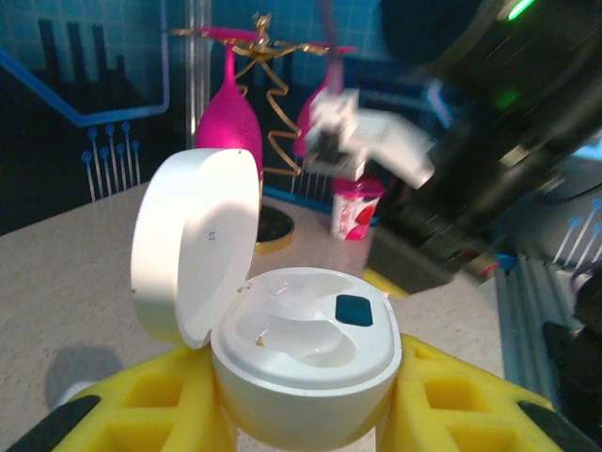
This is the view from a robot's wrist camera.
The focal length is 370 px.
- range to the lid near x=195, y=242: 77 millimetres.
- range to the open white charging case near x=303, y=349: 68 millimetres.
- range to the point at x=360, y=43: 667 millimetres.
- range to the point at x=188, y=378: 66 millimetres.
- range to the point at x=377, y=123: 219 millimetres.
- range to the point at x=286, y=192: 843 millimetres.
